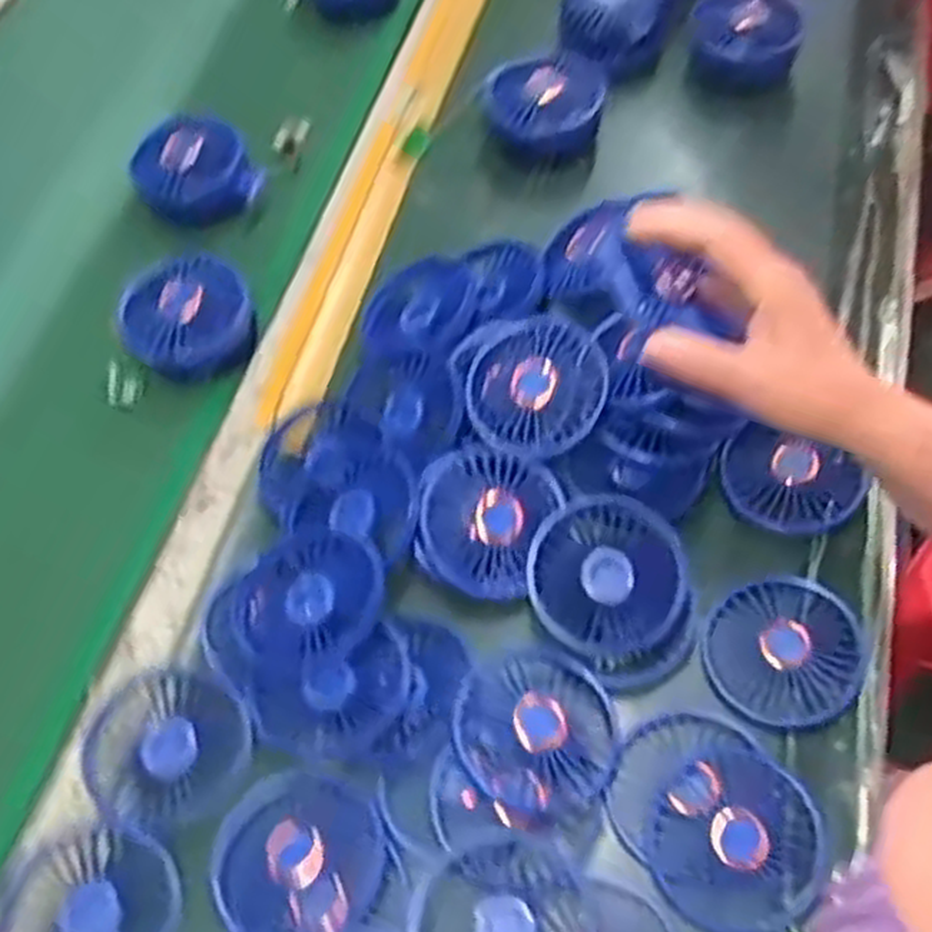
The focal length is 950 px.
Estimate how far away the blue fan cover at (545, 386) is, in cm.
58.9
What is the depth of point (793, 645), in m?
0.530
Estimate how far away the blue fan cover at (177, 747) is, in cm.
52.5
